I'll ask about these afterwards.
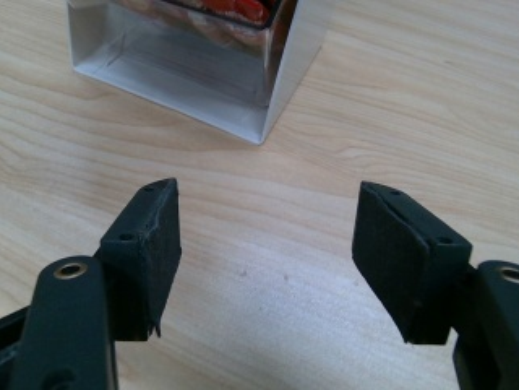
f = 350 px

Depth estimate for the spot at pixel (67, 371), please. roughly 4.6 cm
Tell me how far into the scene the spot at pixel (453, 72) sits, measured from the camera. roughly 28.2 cm
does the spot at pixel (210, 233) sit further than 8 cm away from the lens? yes
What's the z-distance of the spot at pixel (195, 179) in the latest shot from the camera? roughly 18.6 cm
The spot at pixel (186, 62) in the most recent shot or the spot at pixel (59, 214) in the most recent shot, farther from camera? the spot at pixel (186, 62) in the most recent shot
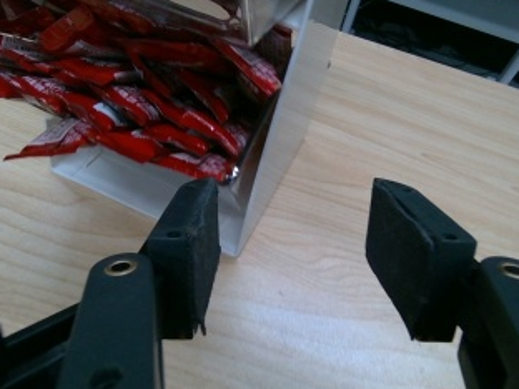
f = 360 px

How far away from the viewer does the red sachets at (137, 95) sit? roughly 14.5 cm
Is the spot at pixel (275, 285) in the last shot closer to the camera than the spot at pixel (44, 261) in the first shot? no
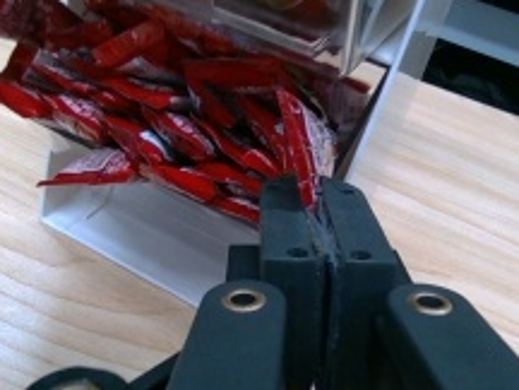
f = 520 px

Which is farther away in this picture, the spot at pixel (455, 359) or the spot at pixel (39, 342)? the spot at pixel (39, 342)
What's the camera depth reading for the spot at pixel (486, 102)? roughly 203.0 cm
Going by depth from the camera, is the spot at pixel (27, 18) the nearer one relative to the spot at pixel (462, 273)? yes
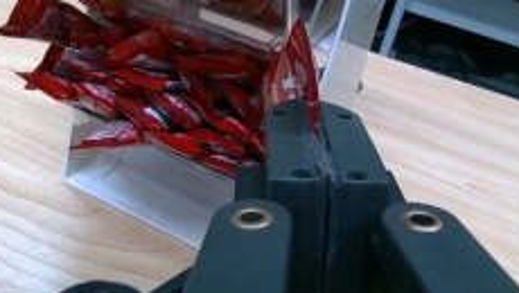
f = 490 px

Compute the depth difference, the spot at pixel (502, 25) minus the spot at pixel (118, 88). roughly 147.0 cm
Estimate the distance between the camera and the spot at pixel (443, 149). roughly 39.3 cm
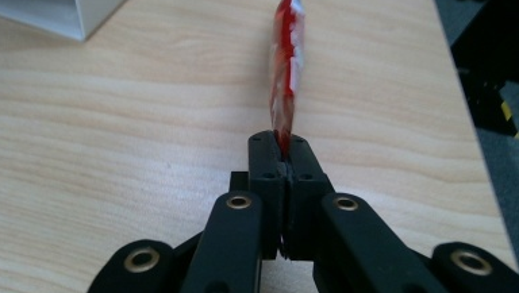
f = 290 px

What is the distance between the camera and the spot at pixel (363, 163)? roughly 14.3 cm
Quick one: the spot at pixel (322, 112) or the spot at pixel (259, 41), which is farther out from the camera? the spot at pixel (259, 41)
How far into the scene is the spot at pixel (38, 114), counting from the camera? roughly 12.7 cm
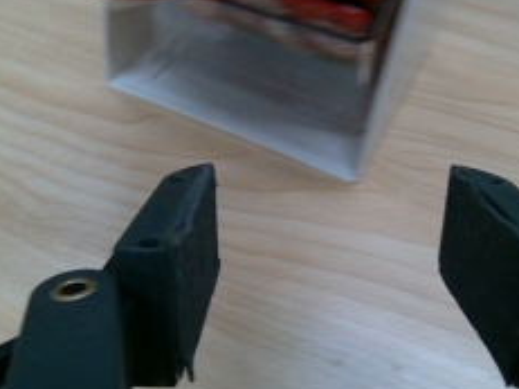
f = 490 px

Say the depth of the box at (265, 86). roughly 25.1 cm
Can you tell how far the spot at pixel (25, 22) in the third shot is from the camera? roughly 18.5 cm
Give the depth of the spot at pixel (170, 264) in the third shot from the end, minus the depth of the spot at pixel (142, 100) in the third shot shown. 10.1 cm
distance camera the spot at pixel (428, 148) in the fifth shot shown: roughly 15.7 cm
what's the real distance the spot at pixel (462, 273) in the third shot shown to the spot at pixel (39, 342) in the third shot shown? roughly 21.5 cm
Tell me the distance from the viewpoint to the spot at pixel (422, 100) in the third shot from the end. roughly 45.3 cm
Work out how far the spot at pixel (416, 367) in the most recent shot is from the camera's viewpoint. roughly 16.0 cm
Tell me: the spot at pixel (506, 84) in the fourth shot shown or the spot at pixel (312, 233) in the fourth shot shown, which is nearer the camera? the spot at pixel (312, 233) in the fourth shot shown
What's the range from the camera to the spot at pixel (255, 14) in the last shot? roughly 15.9 cm
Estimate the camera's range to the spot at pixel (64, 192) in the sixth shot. roughly 20.6 cm
